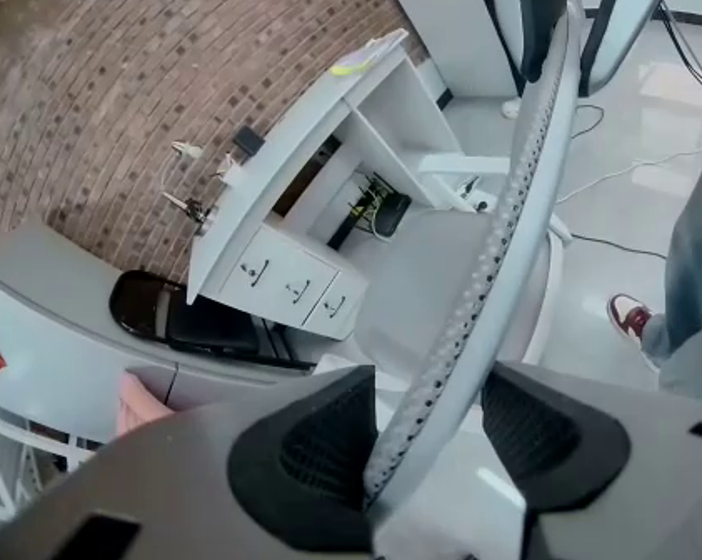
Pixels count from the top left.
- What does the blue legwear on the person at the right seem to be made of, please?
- Blue denim fabric
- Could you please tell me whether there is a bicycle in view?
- No, there is no bicycle in view.
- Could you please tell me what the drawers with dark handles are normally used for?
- They are normally used for storing small items such as stationery or papers.
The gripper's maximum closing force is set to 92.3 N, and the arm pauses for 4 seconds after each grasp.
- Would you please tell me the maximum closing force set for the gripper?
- The gripper's maximum closing force is set to 92.3 N.
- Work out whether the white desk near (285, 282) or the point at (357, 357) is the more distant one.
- the point at (357, 357)
